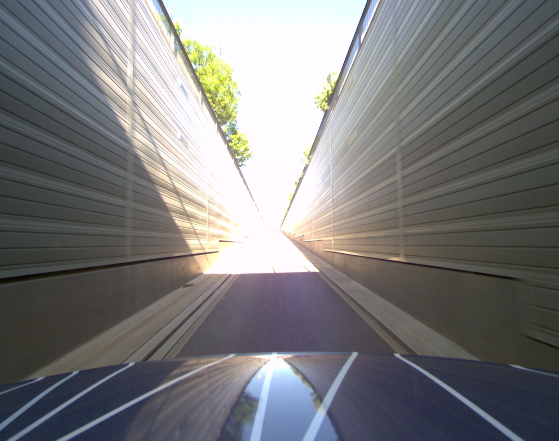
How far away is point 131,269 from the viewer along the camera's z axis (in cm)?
427

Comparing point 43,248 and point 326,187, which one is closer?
point 43,248

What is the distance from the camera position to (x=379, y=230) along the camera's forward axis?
199 inches

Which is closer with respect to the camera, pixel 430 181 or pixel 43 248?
pixel 43 248

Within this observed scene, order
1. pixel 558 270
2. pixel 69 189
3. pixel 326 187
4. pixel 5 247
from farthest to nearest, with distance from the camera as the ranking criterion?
pixel 326 187
pixel 69 189
pixel 5 247
pixel 558 270

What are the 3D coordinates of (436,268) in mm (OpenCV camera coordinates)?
(2151, 670, 3277)

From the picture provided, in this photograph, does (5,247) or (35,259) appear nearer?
(5,247)

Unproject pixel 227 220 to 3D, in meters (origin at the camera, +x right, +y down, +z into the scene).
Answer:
(-2.90, 0.00, 13.09)

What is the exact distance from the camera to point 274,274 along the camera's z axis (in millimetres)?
8964

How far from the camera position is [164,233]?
558 centimetres

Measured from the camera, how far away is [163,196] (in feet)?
18.5

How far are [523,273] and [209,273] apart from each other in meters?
8.69

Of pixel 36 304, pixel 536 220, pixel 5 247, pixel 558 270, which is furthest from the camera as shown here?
pixel 36 304

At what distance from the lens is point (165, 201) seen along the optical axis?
569 cm

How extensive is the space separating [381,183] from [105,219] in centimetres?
509

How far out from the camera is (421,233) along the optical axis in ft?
11.9

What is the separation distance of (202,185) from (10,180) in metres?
6.42

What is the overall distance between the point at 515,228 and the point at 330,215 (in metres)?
7.23

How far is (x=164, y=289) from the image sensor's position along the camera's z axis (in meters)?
5.46

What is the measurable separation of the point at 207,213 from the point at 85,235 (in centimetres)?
591

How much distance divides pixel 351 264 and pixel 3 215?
6771 millimetres

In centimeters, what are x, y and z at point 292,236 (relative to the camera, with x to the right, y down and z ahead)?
(165, 213, 3157)

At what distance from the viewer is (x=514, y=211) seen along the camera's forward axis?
2.22 meters
